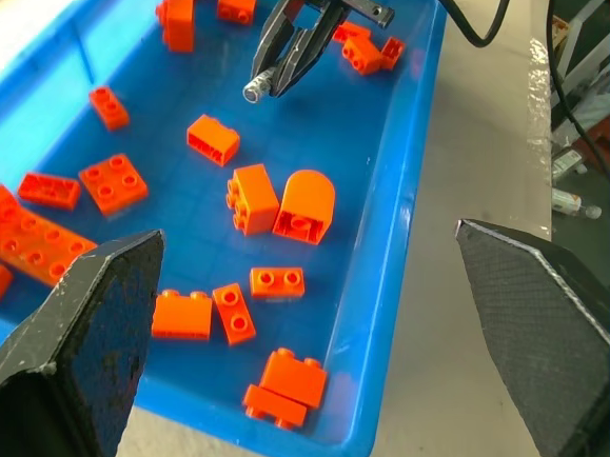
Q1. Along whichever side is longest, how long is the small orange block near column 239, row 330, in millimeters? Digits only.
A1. 29

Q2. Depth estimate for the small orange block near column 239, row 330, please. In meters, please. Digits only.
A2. 0.210

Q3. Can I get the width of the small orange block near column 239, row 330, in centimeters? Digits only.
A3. 1.4

